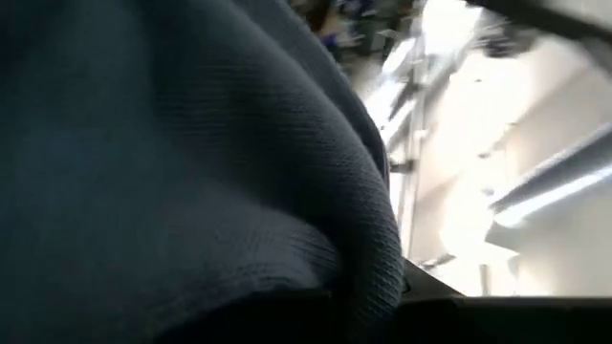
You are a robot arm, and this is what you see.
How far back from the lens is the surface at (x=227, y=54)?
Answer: 2.6 inches
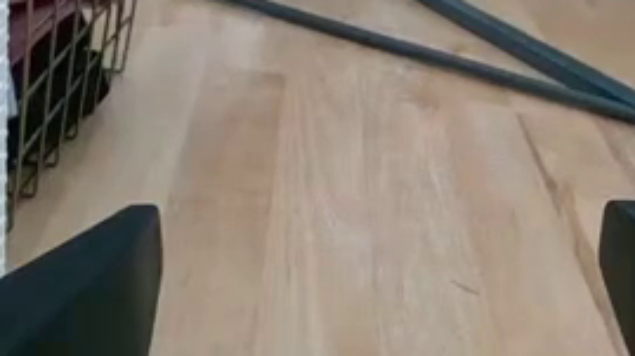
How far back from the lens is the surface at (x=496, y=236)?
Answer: 14.3 inches
